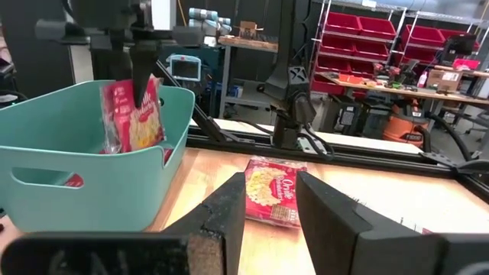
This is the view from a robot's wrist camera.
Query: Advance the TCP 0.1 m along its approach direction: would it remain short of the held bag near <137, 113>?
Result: yes
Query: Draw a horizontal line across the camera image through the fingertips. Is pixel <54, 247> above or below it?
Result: In the camera image, pixel <54, 247> is below the fingertips.
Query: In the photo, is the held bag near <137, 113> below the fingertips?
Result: No.
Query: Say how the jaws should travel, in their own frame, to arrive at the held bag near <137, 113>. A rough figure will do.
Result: The gripper should go 6 in to the left, 1 in down and 8 in forward.
